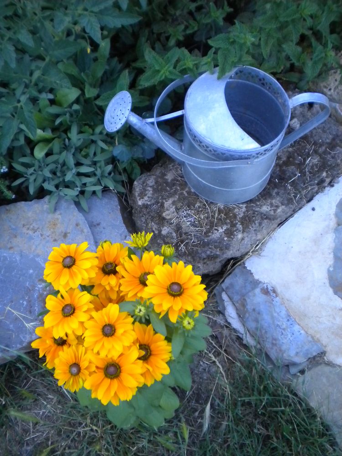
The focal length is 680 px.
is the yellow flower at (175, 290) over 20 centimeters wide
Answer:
no
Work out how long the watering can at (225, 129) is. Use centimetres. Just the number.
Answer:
42
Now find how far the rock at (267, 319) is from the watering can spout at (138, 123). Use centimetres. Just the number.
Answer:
47
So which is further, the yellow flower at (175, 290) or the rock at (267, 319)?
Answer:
rock
